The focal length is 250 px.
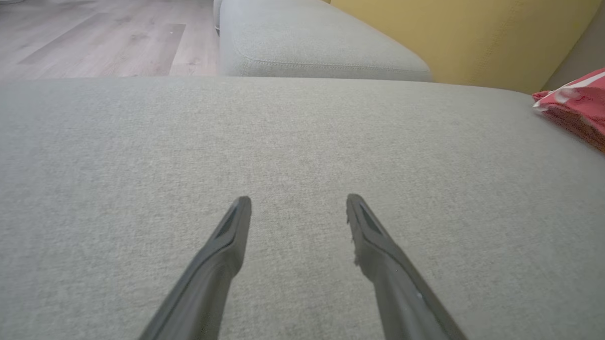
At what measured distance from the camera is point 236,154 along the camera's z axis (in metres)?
0.21

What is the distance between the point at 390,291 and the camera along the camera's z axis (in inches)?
2.53

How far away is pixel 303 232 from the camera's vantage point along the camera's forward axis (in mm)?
160

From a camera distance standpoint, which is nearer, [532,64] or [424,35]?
[532,64]

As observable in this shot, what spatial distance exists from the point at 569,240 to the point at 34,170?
1.397ft

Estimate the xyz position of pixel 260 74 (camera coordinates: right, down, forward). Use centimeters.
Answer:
(-9.6, -21.6, 56.6)

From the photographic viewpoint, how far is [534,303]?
151 millimetres

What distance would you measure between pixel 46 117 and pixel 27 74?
135.8 cm

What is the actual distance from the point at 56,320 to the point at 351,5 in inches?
57.02

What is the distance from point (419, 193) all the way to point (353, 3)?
1288mm

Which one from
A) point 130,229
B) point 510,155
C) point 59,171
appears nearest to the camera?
point 130,229

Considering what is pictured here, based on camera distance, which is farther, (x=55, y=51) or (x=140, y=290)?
(x=55, y=51)

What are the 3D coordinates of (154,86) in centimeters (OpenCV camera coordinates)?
(-17.9, -10.1, 29.6)

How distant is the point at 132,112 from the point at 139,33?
190.1 centimetres

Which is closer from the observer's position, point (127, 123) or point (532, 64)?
point (127, 123)

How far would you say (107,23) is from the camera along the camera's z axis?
1748 mm

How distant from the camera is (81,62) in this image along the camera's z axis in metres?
1.20

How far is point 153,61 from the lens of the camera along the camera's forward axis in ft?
4.29

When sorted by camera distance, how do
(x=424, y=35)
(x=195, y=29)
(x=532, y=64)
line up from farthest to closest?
1. (x=195, y=29)
2. (x=424, y=35)
3. (x=532, y=64)

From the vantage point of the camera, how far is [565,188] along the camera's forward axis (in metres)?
0.24

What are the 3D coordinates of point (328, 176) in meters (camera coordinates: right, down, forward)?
(0.021, 0.005, 0.202)

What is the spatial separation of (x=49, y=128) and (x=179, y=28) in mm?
2066

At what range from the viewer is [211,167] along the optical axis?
0.19 m
